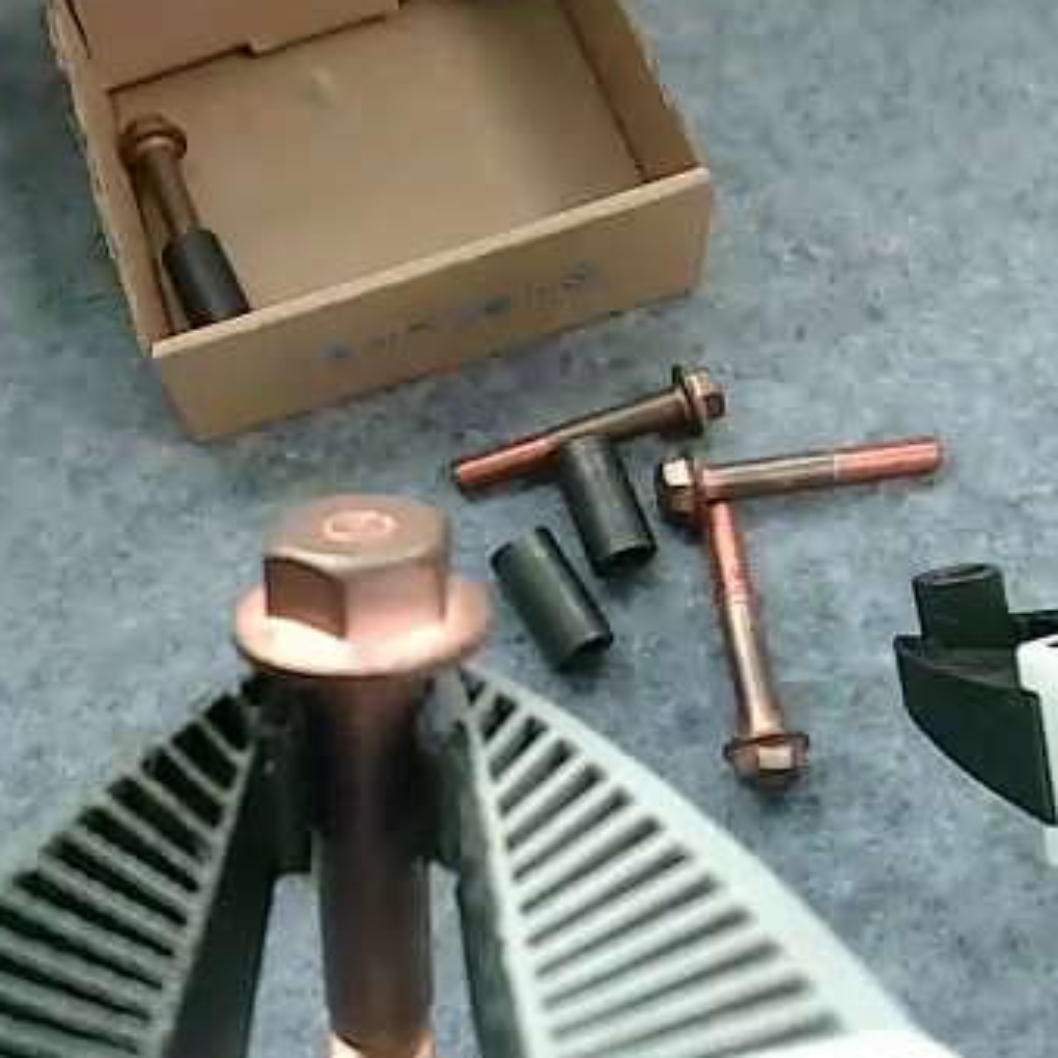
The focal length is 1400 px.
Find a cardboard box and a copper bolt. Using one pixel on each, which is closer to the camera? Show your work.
Cardboard box: at (443, 163), depth ≈ 43.2 cm
Copper bolt: at (692, 402), depth ≈ 37.4 cm
Depths: 37.4 < 43.2
Closer: copper bolt
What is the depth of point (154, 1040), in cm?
8.7
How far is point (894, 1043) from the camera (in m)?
0.081
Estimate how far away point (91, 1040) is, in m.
0.088
